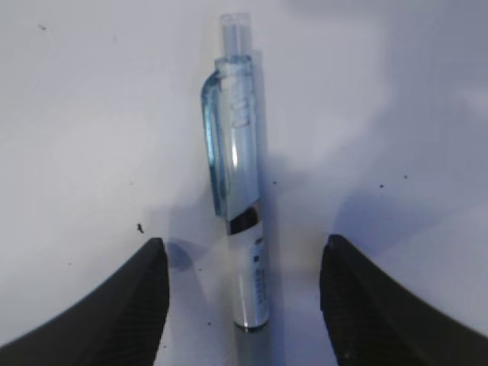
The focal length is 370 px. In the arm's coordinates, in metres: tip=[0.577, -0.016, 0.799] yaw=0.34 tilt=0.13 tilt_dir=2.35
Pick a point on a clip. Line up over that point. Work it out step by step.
Clip: at (214, 168)
Where the gripper would land: (242, 247)
Offset right in the image ≈ -0.009 m
Offset up in the image ≈ 0.025 m
Image right, in the arm's axes = (cos(yaw), sin(yaw)) = (cos(0.34), sin(0.34)) = (0.943, 0.333)
Image up, in the arm's axes = (-sin(yaw), cos(yaw)) = (-0.333, 0.943)
Move = offset right · image right + offset up · image up = -0.009 · (0.943, 0.333) + 0.025 · (-0.333, 0.943) = (-0.017, 0.021) m
New position = tip + move = (0.577, -0.016) + (-0.017, 0.021) = (0.560, 0.005) m
Distance to move = √((-0.017)² + 0.021²) = 0.027 m
Already lined up (within 0.02 m)? 0.027 ≥ 0.02, so no
